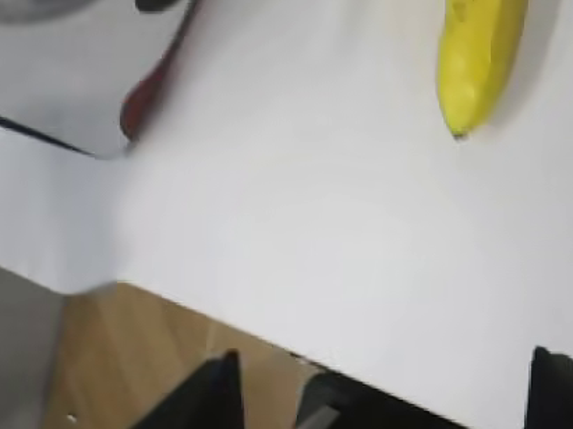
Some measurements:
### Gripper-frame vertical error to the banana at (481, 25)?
Up by 4.1 cm.

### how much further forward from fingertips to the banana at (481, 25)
Approximately 21.5 cm.

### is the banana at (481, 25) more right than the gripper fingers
yep

